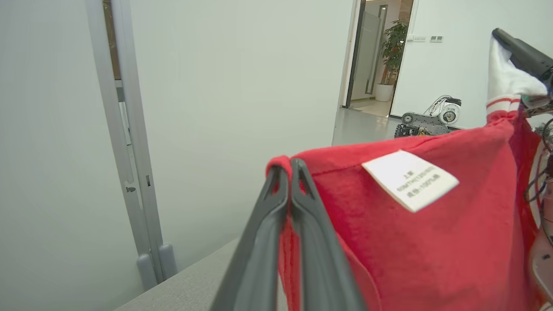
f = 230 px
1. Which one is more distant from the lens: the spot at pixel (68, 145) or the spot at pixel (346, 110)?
spot at pixel (346, 110)
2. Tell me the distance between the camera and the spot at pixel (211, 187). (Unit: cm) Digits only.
83.4
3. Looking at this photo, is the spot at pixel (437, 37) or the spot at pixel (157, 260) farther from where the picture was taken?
spot at pixel (437, 37)
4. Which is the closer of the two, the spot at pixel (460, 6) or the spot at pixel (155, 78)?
spot at pixel (155, 78)
